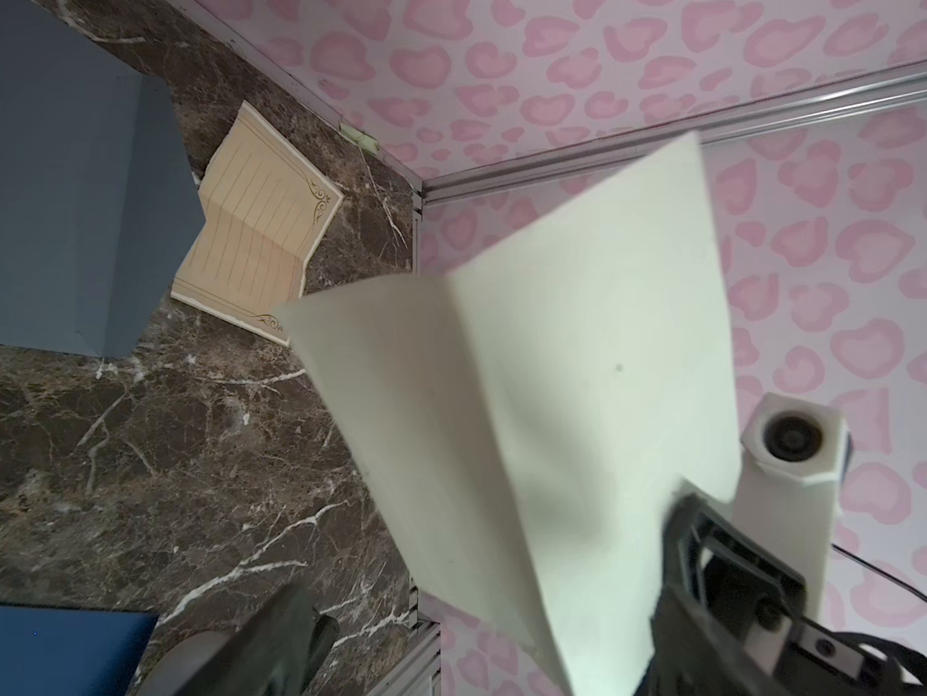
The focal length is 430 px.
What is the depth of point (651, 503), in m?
0.110
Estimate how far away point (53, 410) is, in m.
0.301
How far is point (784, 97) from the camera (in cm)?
54.5
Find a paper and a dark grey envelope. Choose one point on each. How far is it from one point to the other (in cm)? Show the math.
Paper: pixel (272, 201), depth ≈ 45.0 cm
Dark grey envelope: pixel (40, 206), depth ≈ 29.5 cm
Difference across the image ≈ 10.1 cm
Depth difference = 45.0 − 29.5 = 15.5 cm
Straight-line distance = √(difference across the image² + depth difference²) = √(10.1² + 15.5²) = 18.5 cm
